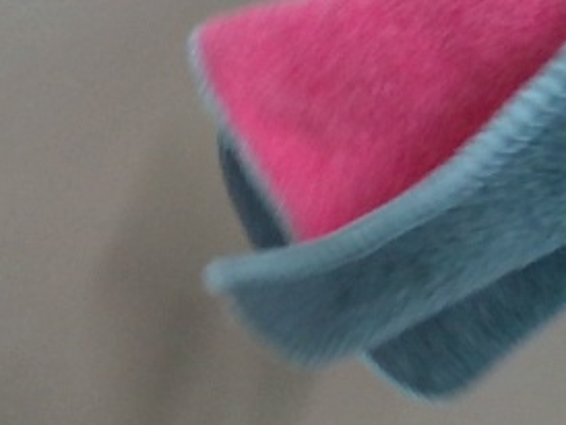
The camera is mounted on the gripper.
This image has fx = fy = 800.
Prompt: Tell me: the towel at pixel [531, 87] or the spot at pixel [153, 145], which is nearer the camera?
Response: The towel at pixel [531, 87].

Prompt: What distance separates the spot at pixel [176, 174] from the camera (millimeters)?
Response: Roughly 404 millimeters.

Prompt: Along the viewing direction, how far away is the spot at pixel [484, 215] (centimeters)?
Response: Roughly 18.9 centimeters.

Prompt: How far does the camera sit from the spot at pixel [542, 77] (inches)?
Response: Roughly 7.1 inches.

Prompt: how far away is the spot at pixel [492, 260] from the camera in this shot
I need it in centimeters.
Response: Roughly 19.9 centimeters.

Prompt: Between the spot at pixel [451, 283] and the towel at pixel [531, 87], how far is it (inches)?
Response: Roughly 2.0 inches.

